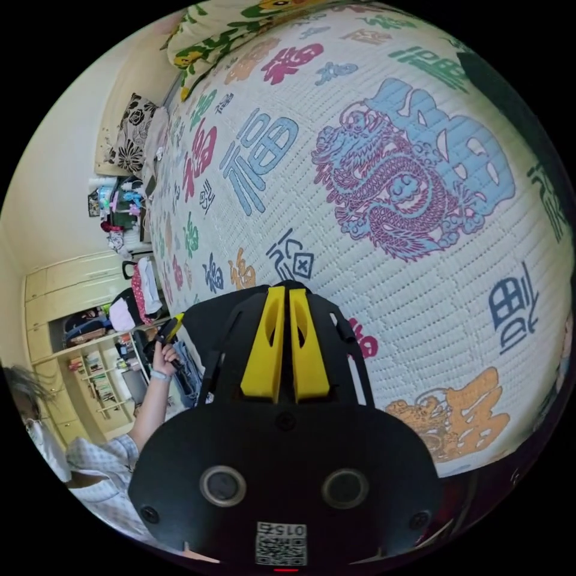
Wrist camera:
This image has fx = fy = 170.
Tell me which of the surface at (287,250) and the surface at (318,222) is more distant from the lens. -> The surface at (287,250).
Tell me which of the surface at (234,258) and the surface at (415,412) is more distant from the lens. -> The surface at (234,258).
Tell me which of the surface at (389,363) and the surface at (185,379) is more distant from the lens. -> The surface at (185,379).
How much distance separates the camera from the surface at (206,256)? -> 34.5 centimeters.
